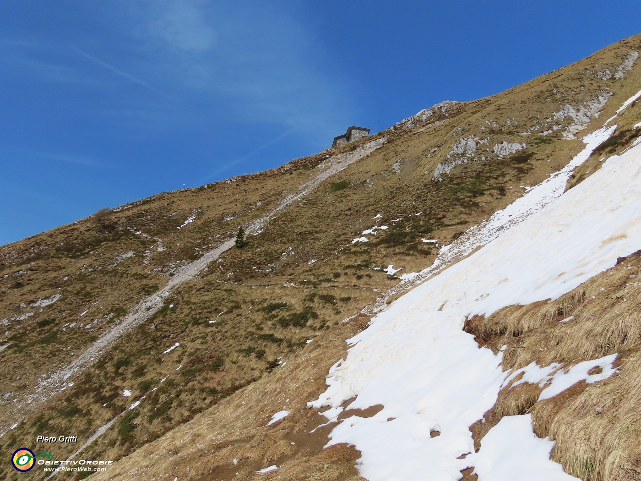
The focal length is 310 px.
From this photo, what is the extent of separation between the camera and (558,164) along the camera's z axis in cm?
4312

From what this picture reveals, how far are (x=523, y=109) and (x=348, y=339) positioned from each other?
63.7m

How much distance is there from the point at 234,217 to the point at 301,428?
61.3 meters

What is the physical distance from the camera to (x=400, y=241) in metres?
39.3

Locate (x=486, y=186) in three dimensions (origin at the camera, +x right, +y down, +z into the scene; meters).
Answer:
(24.22, -7.90, 44.56)

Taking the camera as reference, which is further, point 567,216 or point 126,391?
point 126,391

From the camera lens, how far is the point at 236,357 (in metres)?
27.1

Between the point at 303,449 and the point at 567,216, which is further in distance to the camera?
the point at 567,216

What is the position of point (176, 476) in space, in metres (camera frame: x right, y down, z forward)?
(-5.70, 9.38, 12.16)

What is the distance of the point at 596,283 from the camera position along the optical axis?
772 cm

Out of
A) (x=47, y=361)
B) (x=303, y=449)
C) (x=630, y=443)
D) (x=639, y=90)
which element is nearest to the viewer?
(x=630, y=443)

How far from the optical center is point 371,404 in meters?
10.5

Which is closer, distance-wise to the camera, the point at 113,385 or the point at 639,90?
the point at 113,385

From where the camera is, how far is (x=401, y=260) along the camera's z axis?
3497cm

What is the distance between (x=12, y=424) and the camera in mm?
26156

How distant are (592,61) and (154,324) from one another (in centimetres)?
10098

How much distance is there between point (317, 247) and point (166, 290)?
2292 cm

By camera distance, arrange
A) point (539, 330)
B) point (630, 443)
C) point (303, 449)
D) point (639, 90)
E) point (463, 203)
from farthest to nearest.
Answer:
point (639, 90), point (463, 203), point (303, 449), point (539, 330), point (630, 443)

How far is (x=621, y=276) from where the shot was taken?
7.33 m

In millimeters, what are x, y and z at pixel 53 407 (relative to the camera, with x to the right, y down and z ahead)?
(-23487, 14712, 26922)

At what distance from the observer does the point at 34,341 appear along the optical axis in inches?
1468

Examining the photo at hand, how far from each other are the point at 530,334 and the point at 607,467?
15.2 ft

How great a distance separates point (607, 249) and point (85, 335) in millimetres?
48567
